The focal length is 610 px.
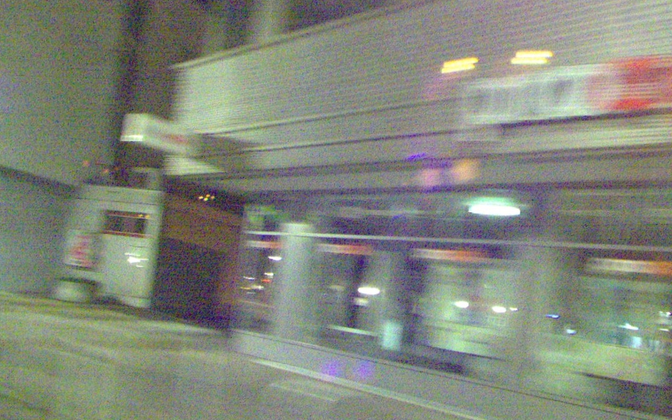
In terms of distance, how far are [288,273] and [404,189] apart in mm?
2725

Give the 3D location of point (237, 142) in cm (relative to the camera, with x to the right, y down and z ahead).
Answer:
(-151, -99, 981)

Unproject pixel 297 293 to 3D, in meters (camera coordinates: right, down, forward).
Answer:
(-0.65, 1.38, 10.41)

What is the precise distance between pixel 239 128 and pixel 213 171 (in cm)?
86

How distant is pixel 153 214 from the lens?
18093mm

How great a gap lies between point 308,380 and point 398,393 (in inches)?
52.5

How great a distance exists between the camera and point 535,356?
23.9ft

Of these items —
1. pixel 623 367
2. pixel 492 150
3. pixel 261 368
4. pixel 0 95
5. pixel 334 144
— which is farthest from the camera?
pixel 0 95

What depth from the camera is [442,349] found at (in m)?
8.68

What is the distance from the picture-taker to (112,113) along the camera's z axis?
66.0ft

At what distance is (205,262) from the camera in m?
19.9

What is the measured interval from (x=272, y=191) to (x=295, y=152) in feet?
8.38

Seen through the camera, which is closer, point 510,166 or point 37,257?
point 510,166

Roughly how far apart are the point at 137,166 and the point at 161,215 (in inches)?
166

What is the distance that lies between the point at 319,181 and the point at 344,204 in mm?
1762

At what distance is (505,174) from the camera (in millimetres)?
7506

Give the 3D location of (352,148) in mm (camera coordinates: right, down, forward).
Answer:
(227, -750, 8069)

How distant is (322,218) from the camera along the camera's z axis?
10.9 m

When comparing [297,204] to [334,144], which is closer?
[334,144]

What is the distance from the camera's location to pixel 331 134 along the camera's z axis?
842 centimetres

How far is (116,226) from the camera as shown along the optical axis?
1886cm

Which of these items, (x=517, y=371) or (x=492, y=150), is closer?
(x=492, y=150)

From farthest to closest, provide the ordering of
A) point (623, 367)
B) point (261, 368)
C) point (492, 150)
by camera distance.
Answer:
1. point (261, 368)
2. point (623, 367)
3. point (492, 150)
